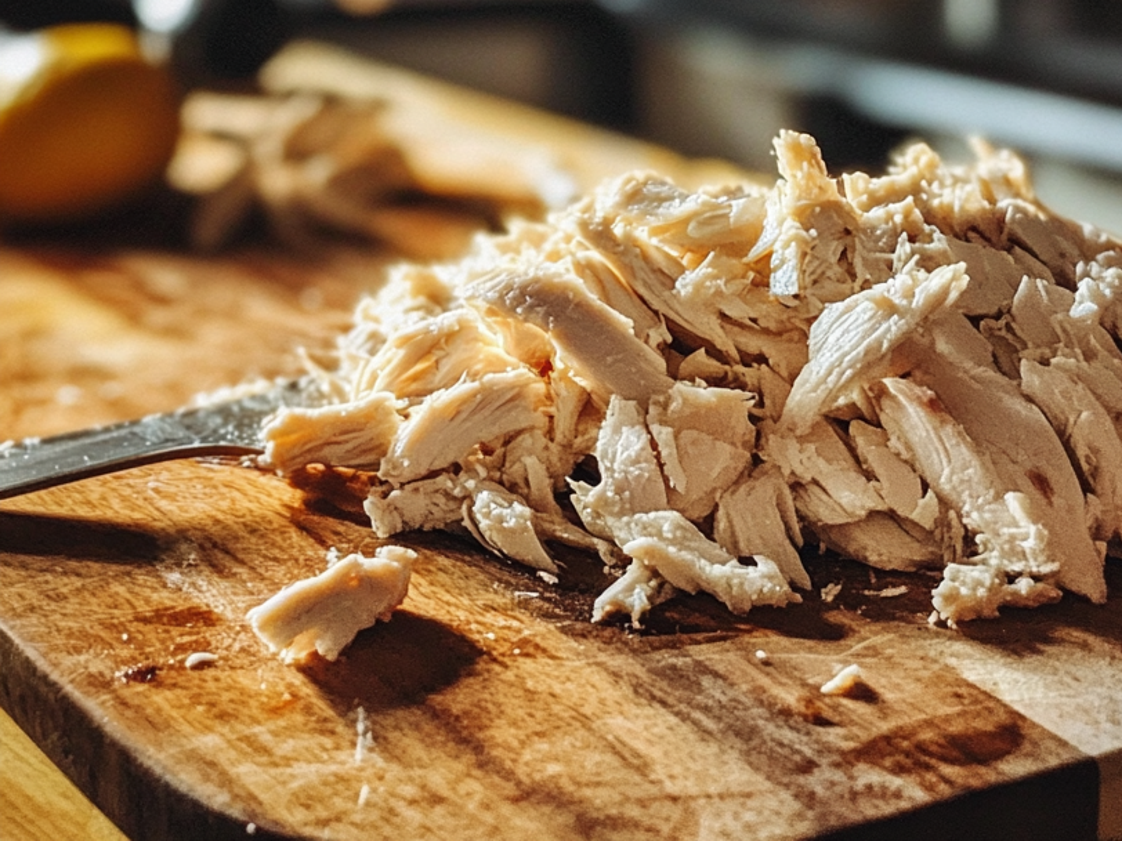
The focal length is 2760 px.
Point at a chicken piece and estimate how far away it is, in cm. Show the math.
Location: (1020, 456)
Endpoints: (941, 318), (1103, 598)
Apparent size = √((1103 - 941)² + (598 - 318)²) = 323 px
Real size ≈ 7.6 cm
Depth = focal length · real size / apparent size = 2760 · 7.6 / 323 = 64.9 cm
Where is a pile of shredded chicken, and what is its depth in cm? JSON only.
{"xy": [833, 387], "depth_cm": 64.9}
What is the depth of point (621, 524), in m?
0.64
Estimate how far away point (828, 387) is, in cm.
65.0
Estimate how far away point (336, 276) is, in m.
0.94
